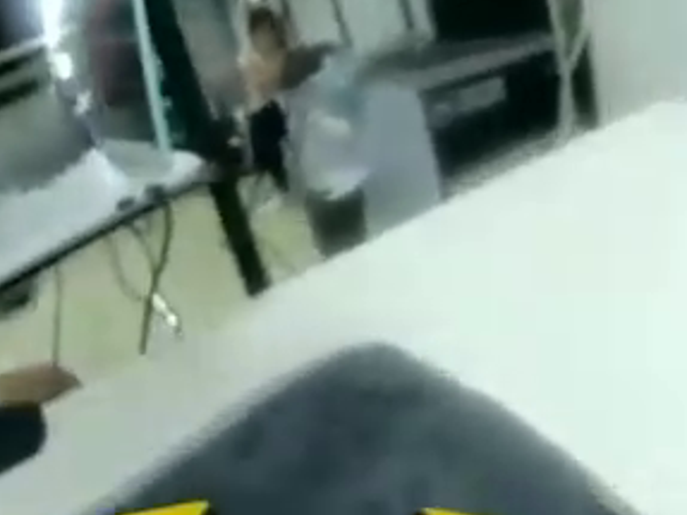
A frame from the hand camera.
Prompt: depth check: the spot at pixel (x=329, y=171) vs the spot at pixel (x=108, y=420), which is farther
Return JSON.
Response: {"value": "spot at pixel (x=329, y=171)"}

Prompt: Could you estimate how far the spot at pixel (x=144, y=29) is from the camera, in cm? Return JSON.
Response: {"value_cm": 31.7}

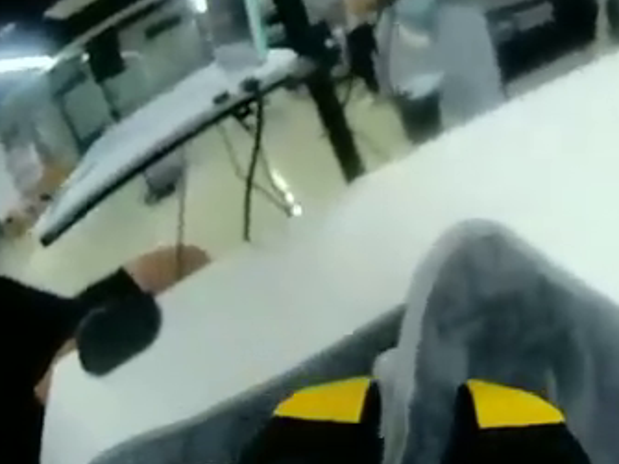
Prompt: depth check: the spot at pixel (x=566, y=374) vs the spot at pixel (x=366, y=244), which is farther
Return JSON.
Response: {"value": "spot at pixel (x=366, y=244)"}

Prompt: Could you estimate how far the spot at pixel (x=414, y=132) is from the camera, in cm? Return JSON.
Response: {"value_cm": 228.6}

